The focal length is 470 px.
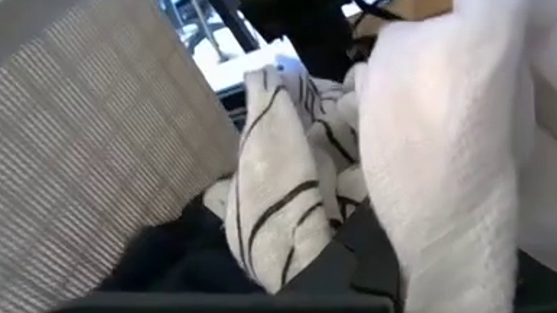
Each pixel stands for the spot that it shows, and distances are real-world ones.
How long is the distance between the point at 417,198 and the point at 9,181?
9.21 inches

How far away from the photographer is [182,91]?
37.7 cm

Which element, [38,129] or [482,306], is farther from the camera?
[38,129]

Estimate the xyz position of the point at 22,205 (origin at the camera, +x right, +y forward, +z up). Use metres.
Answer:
(-0.125, 0.254, -0.024)

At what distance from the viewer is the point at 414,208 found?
0.233 feet

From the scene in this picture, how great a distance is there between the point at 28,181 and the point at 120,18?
12.9 centimetres

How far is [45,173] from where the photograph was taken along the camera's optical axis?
0.267m

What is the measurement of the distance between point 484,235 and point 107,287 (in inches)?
10.39

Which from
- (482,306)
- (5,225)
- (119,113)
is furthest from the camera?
(119,113)

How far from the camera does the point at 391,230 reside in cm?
7.6

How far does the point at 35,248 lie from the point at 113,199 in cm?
5.5

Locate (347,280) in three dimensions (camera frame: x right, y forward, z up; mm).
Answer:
(9, 63, -17)

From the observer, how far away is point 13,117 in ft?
0.835

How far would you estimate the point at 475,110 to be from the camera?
0.235 ft

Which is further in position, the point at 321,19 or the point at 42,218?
the point at 321,19

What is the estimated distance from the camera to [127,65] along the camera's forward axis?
0.329 metres

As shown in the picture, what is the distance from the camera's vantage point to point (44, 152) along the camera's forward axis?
26.8 centimetres

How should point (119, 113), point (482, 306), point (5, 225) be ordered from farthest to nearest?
point (119, 113) → point (5, 225) → point (482, 306)

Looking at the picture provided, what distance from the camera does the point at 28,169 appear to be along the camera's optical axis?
25.9 cm

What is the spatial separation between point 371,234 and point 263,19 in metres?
0.332

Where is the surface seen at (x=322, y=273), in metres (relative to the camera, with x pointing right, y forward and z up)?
(0.006, 0.065, -0.016)

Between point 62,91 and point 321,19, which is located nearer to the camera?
point 62,91
